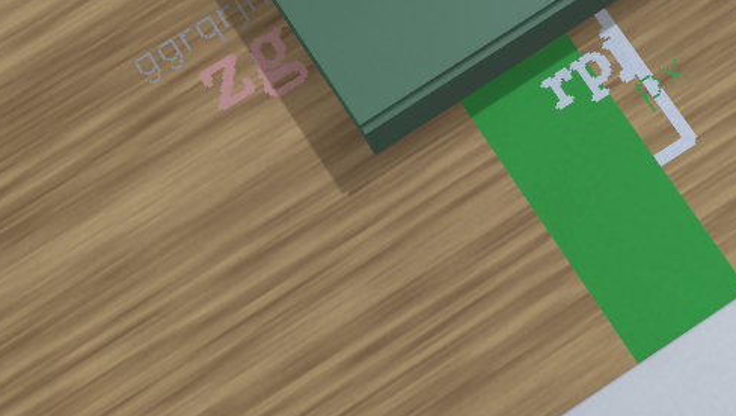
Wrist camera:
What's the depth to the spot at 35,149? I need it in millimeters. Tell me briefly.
In camera coordinates, the spot at 35,149 has a depth of 122mm.
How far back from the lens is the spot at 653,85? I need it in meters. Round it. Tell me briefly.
The distance between the lens and the spot at 653,85 is 0.11m.
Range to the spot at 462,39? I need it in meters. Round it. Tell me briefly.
The distance between the lens and the spot at 462,39 is 0.11m.
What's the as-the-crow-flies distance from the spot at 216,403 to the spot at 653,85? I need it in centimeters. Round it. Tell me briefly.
distance from the spot at 216,403 to the spot at 653,85 is roughly 7cm
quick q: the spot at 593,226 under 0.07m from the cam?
No
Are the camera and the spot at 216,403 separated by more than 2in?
Yes
